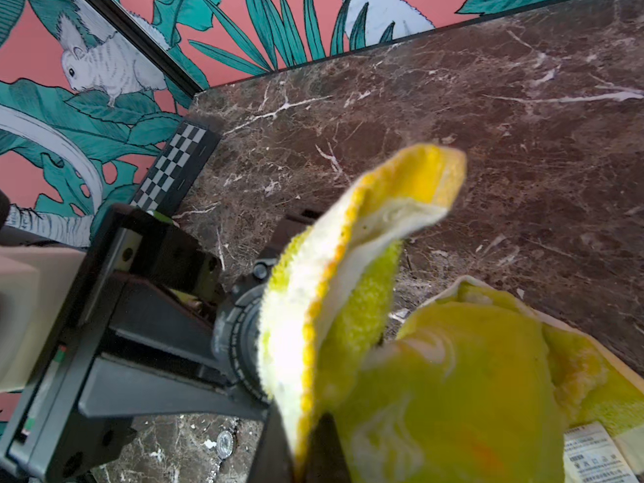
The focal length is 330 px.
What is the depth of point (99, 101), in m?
0.725
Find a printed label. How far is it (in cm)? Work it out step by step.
Location: (602, 468)
Opposite edges: (577, 475), (618, 449)
Span in the image = sqrt((618 - 577)^2 + (475 - 449)^2) = 49 px
True span: about 3.0 cm
Distance from the camera = focal length * true span / span in the image = 330 * 3.0 / 49 = 20.2 cm
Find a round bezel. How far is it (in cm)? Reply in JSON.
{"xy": [240, 346], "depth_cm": 10.7}
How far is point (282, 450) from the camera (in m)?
0.070
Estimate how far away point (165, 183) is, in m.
0.654
